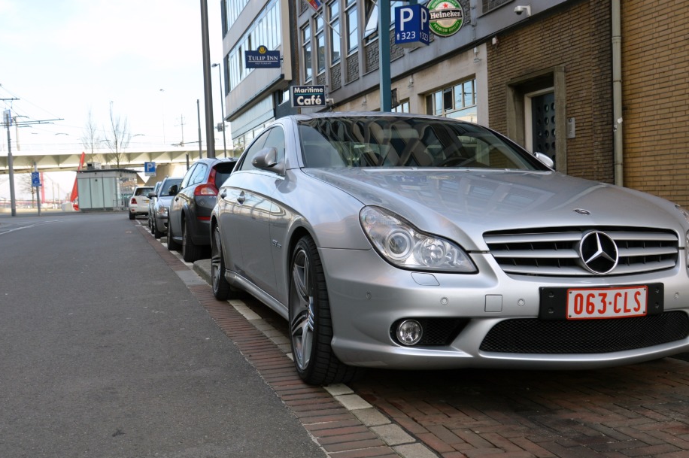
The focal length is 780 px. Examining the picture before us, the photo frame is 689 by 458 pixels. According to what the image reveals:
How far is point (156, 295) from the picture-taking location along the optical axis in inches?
311

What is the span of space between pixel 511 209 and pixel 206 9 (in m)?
18.5

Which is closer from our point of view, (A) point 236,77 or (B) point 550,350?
(B) point 550,350

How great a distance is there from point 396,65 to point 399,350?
19.1 m

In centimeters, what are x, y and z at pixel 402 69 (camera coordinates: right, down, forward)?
(157, -436, 2136)

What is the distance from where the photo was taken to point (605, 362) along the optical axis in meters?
3.50

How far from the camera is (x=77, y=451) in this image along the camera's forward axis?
326 centimetres

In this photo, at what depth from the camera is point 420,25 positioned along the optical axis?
12740mm

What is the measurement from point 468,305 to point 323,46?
87.2 ft

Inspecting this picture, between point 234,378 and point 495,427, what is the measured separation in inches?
64.1

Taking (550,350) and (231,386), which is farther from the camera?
(231,386)

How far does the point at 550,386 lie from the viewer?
13.7ft

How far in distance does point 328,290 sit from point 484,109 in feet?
44.1

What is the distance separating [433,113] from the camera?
20.4 metres

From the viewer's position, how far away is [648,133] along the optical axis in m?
11.8

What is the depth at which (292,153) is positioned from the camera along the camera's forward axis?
5.17m

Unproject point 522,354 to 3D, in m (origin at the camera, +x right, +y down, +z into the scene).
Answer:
(0.79, 0.56, 3.46)

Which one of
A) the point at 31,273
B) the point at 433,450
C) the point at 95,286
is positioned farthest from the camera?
the point at 31,273

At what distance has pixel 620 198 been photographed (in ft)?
13.6

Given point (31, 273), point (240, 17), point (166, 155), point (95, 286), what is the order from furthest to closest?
point (166, 155) > point (240, 17) > point (31, 273) > point (95, 286)

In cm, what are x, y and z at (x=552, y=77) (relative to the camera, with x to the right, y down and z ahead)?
(378, -276, 1431)

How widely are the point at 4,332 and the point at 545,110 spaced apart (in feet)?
38.3

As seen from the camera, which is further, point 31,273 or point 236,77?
point 236,77
